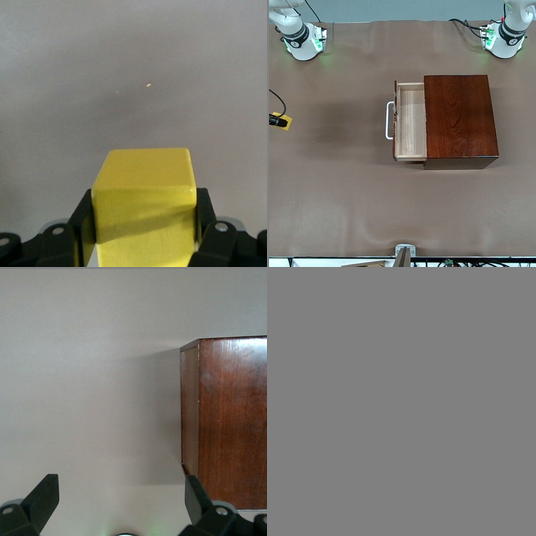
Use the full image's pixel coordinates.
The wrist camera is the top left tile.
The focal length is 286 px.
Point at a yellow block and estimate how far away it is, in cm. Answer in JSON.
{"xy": [142, 199], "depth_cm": 13.1}
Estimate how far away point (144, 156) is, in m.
0.166
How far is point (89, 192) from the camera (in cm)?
14.9
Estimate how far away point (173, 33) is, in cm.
36.6
